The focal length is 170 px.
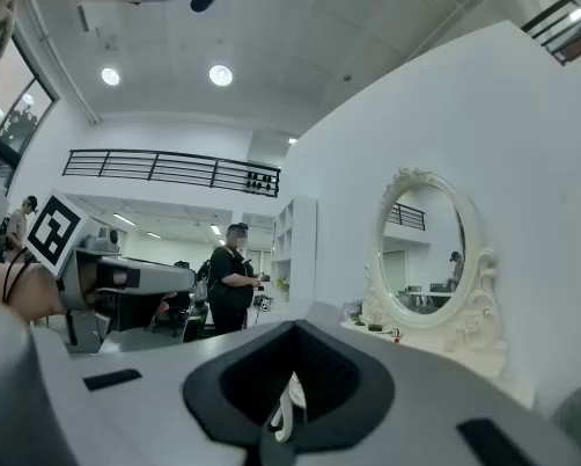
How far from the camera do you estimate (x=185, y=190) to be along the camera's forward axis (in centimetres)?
341.5

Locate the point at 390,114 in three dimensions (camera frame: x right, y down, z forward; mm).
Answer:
(590, -708, 846)

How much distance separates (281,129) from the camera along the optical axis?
4382 millimetres

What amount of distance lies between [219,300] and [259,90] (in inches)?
173.07

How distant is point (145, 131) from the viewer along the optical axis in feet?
11.35

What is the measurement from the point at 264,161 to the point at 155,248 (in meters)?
4.57

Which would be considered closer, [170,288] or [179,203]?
[170,288]

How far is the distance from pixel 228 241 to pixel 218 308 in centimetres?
65.6

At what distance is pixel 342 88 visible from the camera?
11.029 ft

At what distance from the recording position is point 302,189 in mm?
2220

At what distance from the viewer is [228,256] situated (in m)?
1.50

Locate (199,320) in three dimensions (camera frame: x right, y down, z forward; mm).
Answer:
(-830, 793, 1390)

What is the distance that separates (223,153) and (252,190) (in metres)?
1.32

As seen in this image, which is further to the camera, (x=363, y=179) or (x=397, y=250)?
(x=363, y=179)

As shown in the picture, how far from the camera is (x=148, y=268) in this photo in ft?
0.50

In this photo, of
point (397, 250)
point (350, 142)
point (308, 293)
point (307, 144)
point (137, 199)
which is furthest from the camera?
point (137, 199)

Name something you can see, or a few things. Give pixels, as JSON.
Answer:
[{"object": "mirror", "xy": [423, 252]}]

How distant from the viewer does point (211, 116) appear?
12.596 feet
